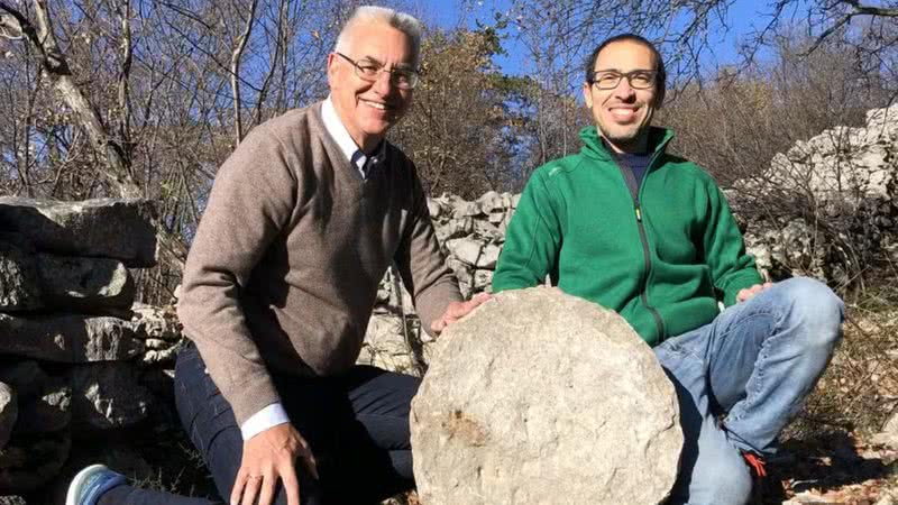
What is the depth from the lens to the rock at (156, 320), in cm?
402.0
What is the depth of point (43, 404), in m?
3.293
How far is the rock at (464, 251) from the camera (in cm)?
663.7
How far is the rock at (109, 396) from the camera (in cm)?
352.7
